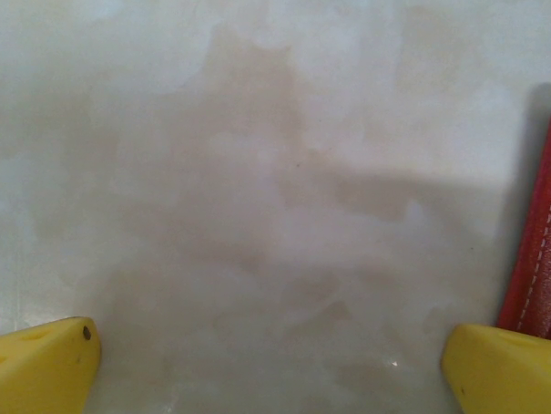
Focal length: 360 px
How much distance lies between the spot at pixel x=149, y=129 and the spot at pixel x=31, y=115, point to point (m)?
0.032 meters

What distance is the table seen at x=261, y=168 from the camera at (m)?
0.091 meters

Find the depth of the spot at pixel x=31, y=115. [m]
0.093 meters

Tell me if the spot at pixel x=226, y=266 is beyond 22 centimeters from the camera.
no

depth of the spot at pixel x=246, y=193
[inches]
3.6 inches

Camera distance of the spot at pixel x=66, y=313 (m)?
0.095 meters

